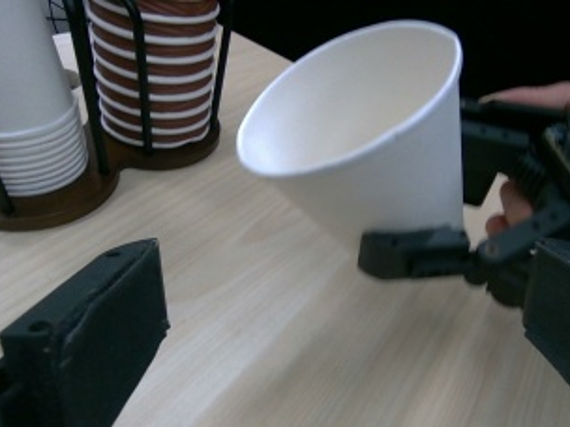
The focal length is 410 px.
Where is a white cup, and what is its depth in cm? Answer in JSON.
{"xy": [347, 137], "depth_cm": 18.1}
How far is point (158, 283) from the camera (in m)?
0.088
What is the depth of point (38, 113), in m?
0.233
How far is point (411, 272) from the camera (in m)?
0.158
